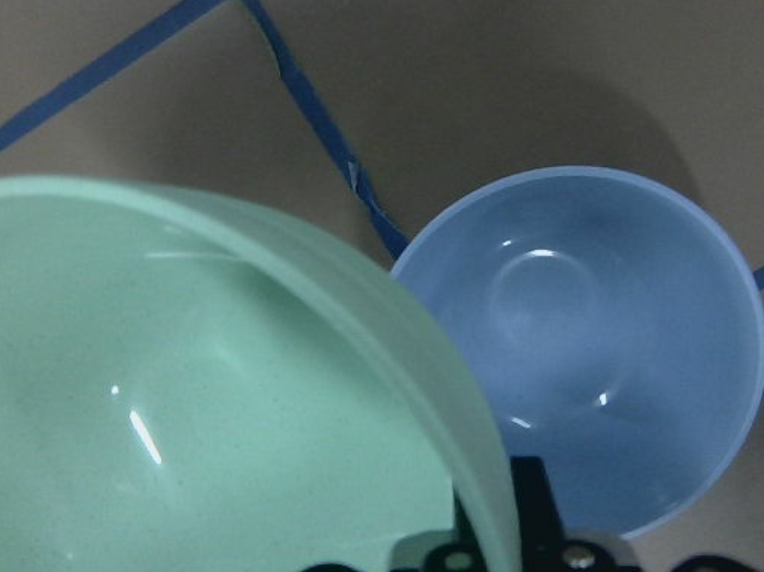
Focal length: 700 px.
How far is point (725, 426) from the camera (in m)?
0.269
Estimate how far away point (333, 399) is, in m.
0.192
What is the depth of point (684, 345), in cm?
29.3
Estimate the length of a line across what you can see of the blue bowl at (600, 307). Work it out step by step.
True size ≈ 14.1 cm
Opposite edges: (510, 176), (711, 484)
Size in the image = √((711 − 510)² + (484 − 176)²) = 368 px
